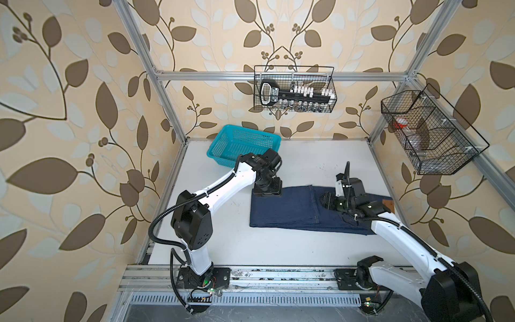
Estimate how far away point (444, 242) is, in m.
0.765
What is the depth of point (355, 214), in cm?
61.5
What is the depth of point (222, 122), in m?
1.168
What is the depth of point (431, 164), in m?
0.650
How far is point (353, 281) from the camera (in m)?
0.746
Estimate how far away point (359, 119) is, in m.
1.149
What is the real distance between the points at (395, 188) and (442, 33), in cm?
70.8
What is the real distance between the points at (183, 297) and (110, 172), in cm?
52.4
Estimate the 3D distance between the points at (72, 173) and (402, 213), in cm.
132.0
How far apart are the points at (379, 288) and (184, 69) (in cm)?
122.3
